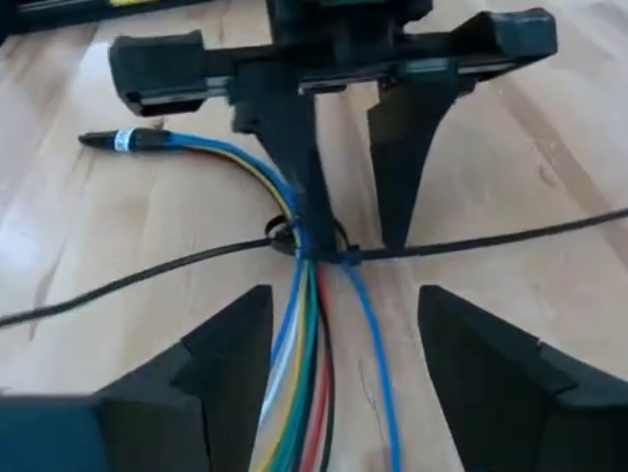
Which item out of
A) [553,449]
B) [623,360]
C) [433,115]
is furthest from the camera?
[433,115]

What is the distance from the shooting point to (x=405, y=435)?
0.489 ft

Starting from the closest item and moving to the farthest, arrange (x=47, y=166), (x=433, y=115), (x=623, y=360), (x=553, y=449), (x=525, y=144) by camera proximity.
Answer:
(x=553, y=449) < (x=623, y=360) < (x=433, y=115) < (x=525, y=144) < (x=47, y=166)

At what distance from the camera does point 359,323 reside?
181mm

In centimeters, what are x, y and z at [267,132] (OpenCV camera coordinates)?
(-1.8, -4.1, 17.0)

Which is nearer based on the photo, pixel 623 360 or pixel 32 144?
pixel 623 360

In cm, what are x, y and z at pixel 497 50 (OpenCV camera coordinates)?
(7.7, -7.8, 18.3)

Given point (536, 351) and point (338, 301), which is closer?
point (536, 351)

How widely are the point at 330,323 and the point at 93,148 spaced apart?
21.9 centimetres

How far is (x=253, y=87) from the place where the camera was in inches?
6.35

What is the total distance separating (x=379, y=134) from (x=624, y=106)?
0.16 metres

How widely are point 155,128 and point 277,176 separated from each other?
0.11m

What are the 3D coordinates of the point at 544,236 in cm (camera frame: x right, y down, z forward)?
(10.5, 0.0, 19.8)

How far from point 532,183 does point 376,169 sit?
83mm

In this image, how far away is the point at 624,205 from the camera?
204 mm

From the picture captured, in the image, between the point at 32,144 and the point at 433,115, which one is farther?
the point at 32,144

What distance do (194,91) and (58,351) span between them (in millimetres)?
129

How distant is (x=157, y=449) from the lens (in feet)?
0.14

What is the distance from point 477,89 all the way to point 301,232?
0.17 metres

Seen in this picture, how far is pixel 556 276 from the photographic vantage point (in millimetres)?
183

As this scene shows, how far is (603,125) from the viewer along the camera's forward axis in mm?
245

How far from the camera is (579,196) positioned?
0.21m

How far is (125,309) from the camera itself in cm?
20.2
